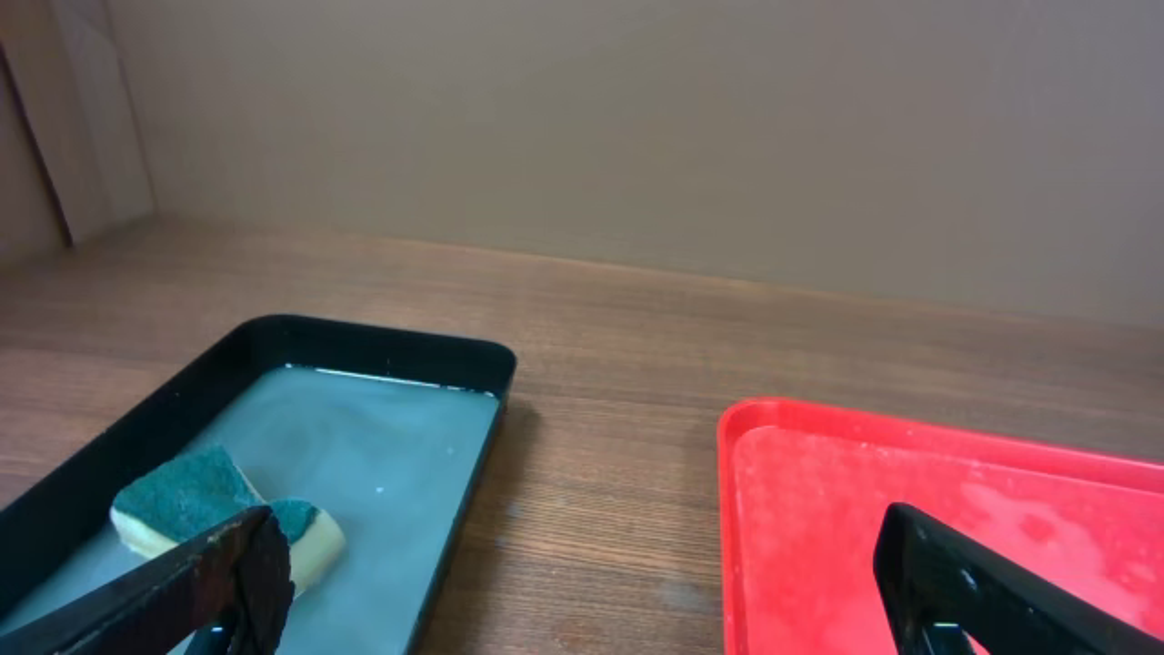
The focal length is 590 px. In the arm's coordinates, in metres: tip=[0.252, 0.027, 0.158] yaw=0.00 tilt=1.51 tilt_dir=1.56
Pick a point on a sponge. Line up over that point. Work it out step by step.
Sponge: at (195, 490)
Spot straight below the gripper: below the image
Error right in the image ≈ -0.167 m
Error up in the image ≈ 0.133 m
Image right, in the arm's axes = (cos(yaw), sin(yaw)) = (cos(0.00), sin(0.00)) = (1.000, 0.000)
Image up, in the arm's axes = (-sin(yaw), cos(yaw)) = (0.000, 1.000)
Move = error right · image right + error up · image up = -0.167 · (1.000, 0.000) + 0.133 · (0.000, 1.000) = (-0.167, 0.133) m
Goal = tip + move = (0.252, 0.027) + (-0.167, 0.133) = (0.085, 0.160) m
Length of the move = √((-0.167)² + 0.133²) = 0.213 m
Already lined up (within 0.02 m)? 0.213 ≥ 0.02, so no
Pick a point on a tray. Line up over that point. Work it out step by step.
Tray: at (1061, 506)
Spot straight below the gripper: below the image
Error right in the image ≈ 0.305 m
Error up in the image ≈ 0.188 m
Image right, in the arm's axes = (cos(yaw), sin(yaw)) = (cos(0.00), sin(0.00)) = (1.000, 0.000)
Image up, in the arm's axes = (-sin(yaw), cos(yaw)) = (0.000, 1.000)
Move = error right · image right + error up · image up = 0.305 · (1.000, 0.000) + 0.188 · (0.000, 1.000) = (0.305, 0.188) m
Goal = tip + move = (0.252, 0.027) + (0.305, 0.188) = (0.557, 0.215) m
Length of the move = √(0.305² + 0.188²) = 0.358 m
Already lined up (within 0.02 m)? 0.358 ≥ 0.02, so no
